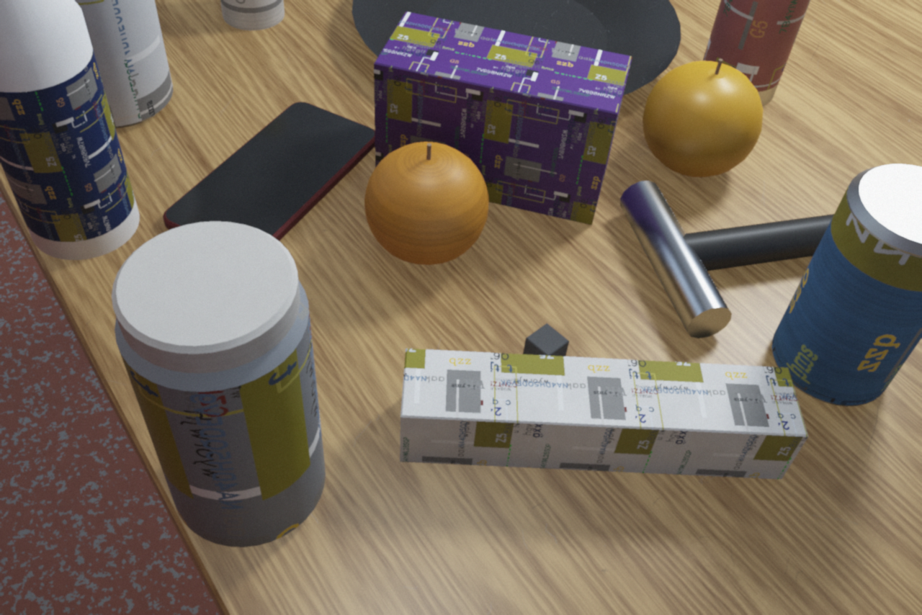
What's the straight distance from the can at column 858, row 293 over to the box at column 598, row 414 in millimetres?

139 mm

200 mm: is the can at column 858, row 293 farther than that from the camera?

Yes

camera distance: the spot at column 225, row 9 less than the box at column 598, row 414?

No

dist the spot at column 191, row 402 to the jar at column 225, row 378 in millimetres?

16 mm

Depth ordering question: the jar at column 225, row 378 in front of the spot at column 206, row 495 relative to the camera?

Yes

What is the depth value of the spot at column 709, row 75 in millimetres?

571 mm

